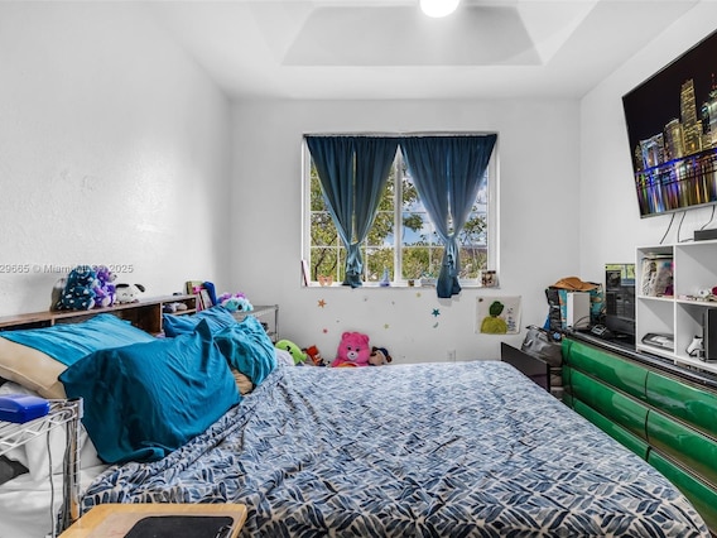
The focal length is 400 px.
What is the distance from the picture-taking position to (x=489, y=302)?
373cm

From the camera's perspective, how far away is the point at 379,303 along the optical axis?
3.77 metres

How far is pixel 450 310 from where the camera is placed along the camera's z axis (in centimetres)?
374

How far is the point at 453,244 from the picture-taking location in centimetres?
372

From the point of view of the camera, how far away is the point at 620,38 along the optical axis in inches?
106

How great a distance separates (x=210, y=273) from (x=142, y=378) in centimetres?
213

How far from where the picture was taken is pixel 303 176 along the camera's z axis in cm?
392

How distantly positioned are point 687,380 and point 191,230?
321 cm

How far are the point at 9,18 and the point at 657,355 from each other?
3523 millimetres

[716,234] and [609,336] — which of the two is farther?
[609,336]

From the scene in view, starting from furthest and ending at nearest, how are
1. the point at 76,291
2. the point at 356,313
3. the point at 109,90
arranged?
the point at 356,313 → the point at 109,90 → the point at 76,291

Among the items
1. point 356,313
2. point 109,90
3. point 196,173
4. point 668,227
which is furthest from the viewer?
point 356,313

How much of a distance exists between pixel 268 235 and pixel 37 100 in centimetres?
223

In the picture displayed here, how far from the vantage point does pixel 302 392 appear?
2.09 meters

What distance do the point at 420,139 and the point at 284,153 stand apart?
130cm

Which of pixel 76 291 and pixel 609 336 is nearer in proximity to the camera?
pixel 76 291

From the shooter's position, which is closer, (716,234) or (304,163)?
(716,234)

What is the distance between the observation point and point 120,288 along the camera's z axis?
6.75ft

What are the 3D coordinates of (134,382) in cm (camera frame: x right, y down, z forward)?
(-72, 36, 133)

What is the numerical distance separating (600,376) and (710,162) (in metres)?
1.43

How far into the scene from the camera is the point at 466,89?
351 cm

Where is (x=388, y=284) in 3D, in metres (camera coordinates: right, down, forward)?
(0.29, 0.15, 3.82)

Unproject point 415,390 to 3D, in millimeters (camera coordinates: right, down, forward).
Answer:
(306, 641, 2112)
